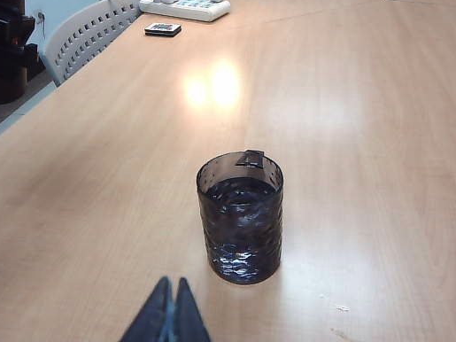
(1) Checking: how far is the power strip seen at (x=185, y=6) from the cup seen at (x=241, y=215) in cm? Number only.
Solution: 89.9
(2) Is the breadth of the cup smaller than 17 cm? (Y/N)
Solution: Y
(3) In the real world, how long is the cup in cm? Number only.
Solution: 12.3
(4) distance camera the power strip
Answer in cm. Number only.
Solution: 112.6
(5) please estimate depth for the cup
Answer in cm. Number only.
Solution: 33.2
